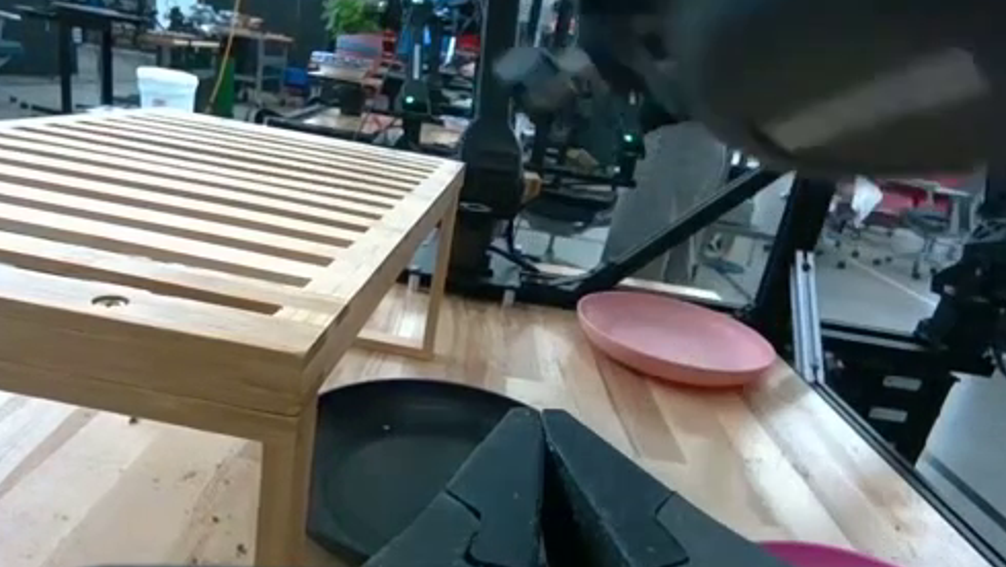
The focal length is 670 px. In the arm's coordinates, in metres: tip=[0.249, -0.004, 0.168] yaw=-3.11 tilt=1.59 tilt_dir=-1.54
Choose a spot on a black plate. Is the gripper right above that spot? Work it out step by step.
Black plate: pixel (401, 428)
Where the gripper would land: below the image
Gap right in the image ≈ -0.043 m
Gap up in the image ≈ 0.313 m
Image right, in the arm's axes = (cos(yaw), sin(yaw)) = (cos(-3.11), sin(-3.11)) = (-1.000, -0.032)
Image up, in the arm's axes = (-sin(yaw), cos(yaw)) = (0.032, -1.000)
Move = gap right × image right + gap up × image up = -0.043 × (-1.000, -0.032) + 0.313 × (0.032, -1.000) = (0.053, -0.312) m
Goal = tip + move = (0.249, -0.004) + (0.053, -0.312) = (0.302, -0.316) m
Length of the move = √(0.053² + (-0.312)²) = 0.316 m
Lined up (within 0.02 m)? 0.316 ≥ 0.02, so no
